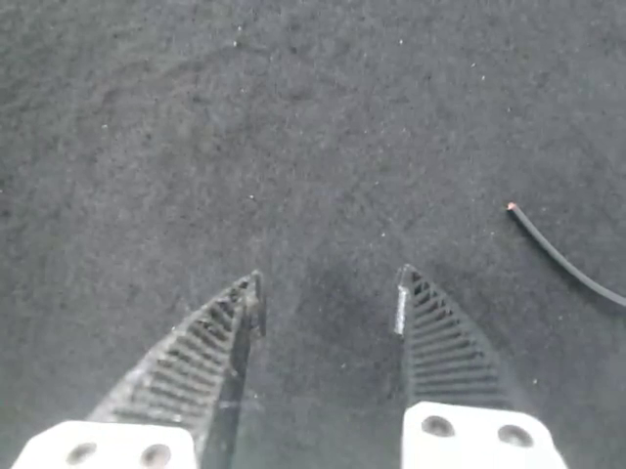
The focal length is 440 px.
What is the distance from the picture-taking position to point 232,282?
15.0 centimetres

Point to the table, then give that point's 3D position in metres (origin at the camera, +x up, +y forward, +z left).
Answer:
(294, 117), at (0.039, 0.154, 0.004)

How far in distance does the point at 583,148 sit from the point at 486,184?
0.04 meters

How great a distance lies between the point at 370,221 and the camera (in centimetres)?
15.4

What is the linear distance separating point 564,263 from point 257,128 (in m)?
0.12

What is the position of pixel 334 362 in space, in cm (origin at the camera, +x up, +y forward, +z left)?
(-4.6, 15.1, -0.9)

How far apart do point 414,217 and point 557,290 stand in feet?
0.18

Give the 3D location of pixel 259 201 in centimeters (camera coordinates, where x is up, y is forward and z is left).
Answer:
(0.9, 15.2, 1.6)

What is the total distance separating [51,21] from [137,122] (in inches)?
1.80

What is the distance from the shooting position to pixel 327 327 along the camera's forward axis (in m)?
0.15

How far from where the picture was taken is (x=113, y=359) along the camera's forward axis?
147mm

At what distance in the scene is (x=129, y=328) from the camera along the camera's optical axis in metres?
0.15

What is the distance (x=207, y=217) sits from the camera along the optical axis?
0.15m

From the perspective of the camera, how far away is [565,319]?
155mm

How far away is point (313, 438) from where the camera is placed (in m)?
0.15
